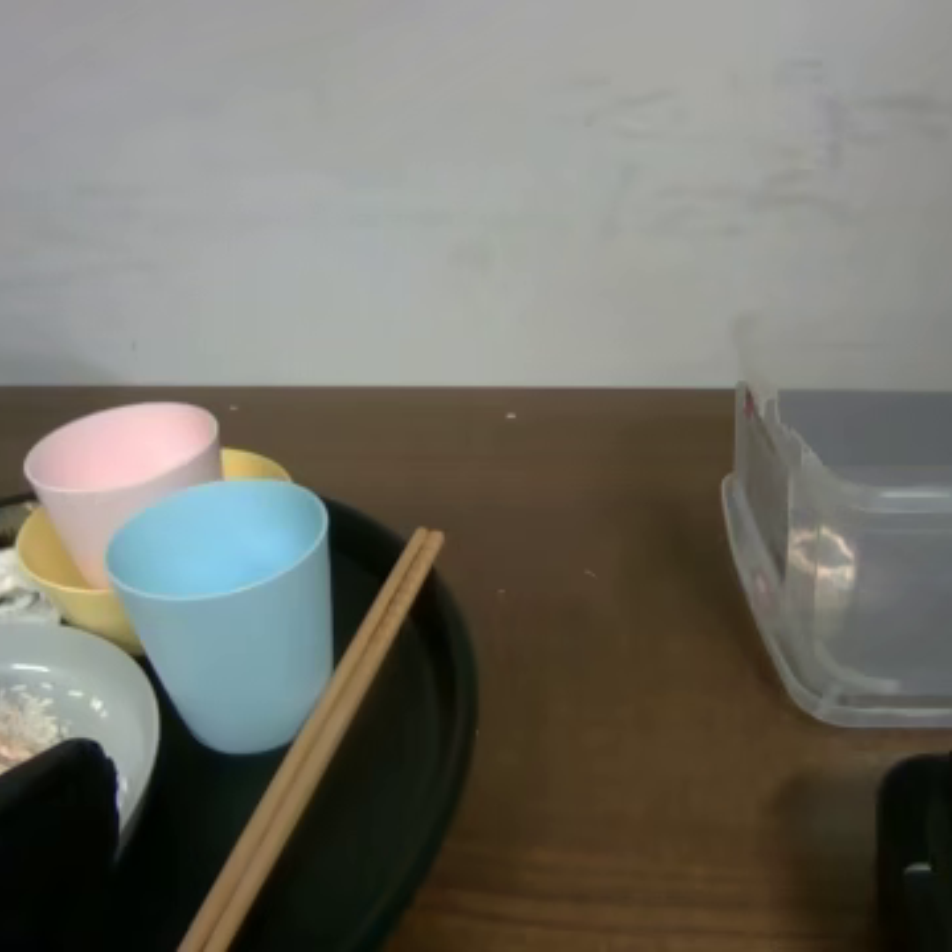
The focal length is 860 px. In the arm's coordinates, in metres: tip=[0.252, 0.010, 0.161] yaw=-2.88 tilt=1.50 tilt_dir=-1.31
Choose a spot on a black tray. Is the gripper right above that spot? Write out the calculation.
Black tray: pixel (358, 855)
Spot straight below the gripper: below the picture
Error right in the picture ≈ -0.060 m
Error up in the picture ≈ 0.122 m
Picture right, in the arm's axes = (cos(yaw), sin(yaw)) = (cos(-2.88), sin(-2.88)) = (-0.966, -0.259)
Picture up, in the arm's axes = (-sin(yaw), cos(yaw)) = (0.259, -0.966)
Move = error right · picture right + error up · picture up = -0.060 · (-0.966, -0.259) + 0.122 · (0.259, -0.966) = (0.090, -0.102) m
Goal = tip + move = (0.252, 0.010) + (0.090, -0.102) = (0.342, -0.092) m
Distance to move = √(0.090² + (-0.102)²) = 0.136 m
Lined up (within 0.02 m)? 0.136 ≥ 0.02, so no
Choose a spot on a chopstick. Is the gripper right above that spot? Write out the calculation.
Chopstick: pixel (223, 911)
Spot straight below the gripper: below the picture
Error right in the picture ≈ -0.095 m
Error up in the picture ≈ 0.096 m
Picture right, in the arm's axes = (cos(yaw), sin(yaw)) = (cos(-2.88), sin(-2.88)) = (-0.966, -0.259)
Picture up, in the arm's axes = (-sin(yaw), cos(yaw)) = (0.259, -0.966)
Move = error right · picture right + error up · picture up = -0.095 · (-0.966, -0.259) + 0.096 · (0.259, -0.966) = (0.117, -0.068) m
Goal = tip + move = (0.252, 0.010) + (0.117, -0.068) = (0.369, -0.058) m
Distance to move = √(0.117² + (-0.068)²) = 0.135 m
Lined up (within 0.02 m)? 0.135 ≥ 0.02, so no
